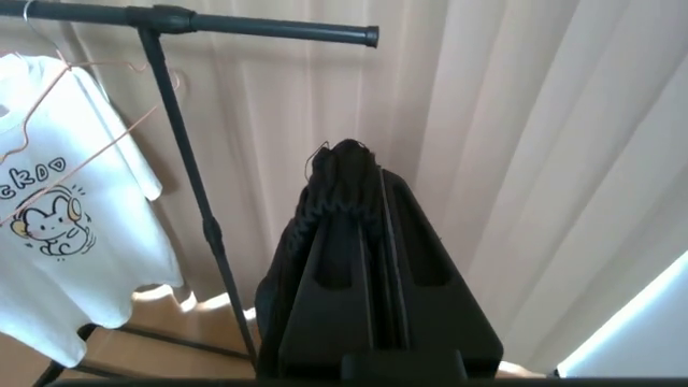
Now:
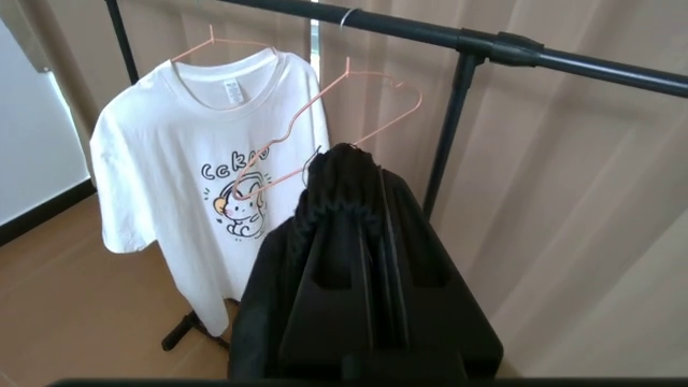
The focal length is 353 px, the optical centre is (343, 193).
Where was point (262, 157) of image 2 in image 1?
[58, 169]
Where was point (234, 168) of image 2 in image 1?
[19, 186]
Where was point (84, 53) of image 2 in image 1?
out of view
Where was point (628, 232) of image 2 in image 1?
[404, 164]
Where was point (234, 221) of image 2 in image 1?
[47, 242]
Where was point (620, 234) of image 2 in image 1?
[400, 167]
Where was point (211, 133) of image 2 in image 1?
out of view
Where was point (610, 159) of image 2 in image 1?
[361, 104]
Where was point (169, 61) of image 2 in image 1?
out of view
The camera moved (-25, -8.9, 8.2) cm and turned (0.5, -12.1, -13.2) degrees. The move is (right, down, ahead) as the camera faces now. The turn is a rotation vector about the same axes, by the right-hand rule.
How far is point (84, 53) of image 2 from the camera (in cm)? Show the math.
Same point in image 1: out of view, so can't triangulate
Estimated depth ≈ 127.4 cm
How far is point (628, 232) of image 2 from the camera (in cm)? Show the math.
Same point in image 1: (404, 164)
Lens distortion: small
With the camera's turn undone = (404, 164) rotated by (-0.5, 12.1, 13.2) degrees = (489, 190)
Shift in x = 489 - 628 = -139 px
Pixels from centre = 489 - 343 = 146 px
Depth = (focal length · move right - pixels from centre · move ahead) / shift = (353 · (-25) - 146 · 8.2) / (-139) = (-8825 - 1197.2) / (-139) = -10022.2 / (-139) = 72.1 cm
